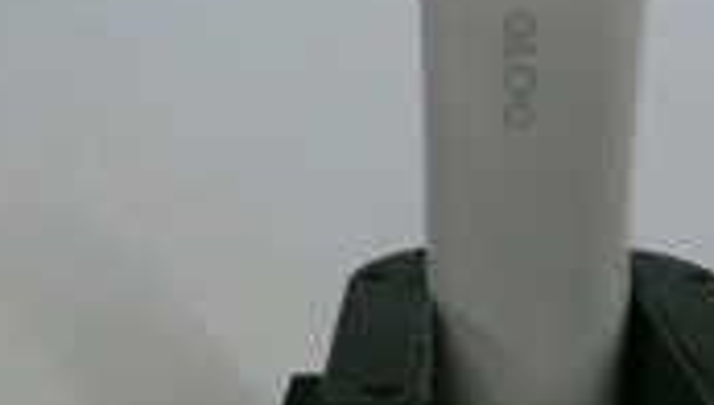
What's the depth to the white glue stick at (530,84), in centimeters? 8.0 centimeters
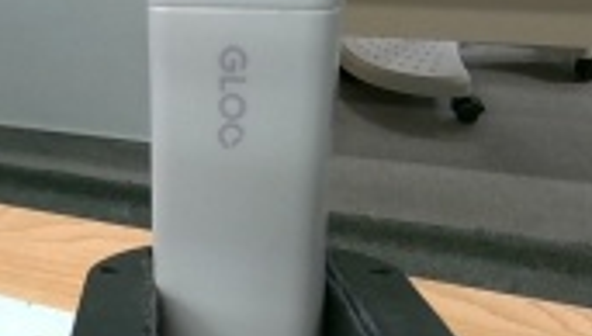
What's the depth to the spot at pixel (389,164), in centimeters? 166.7 centimeters
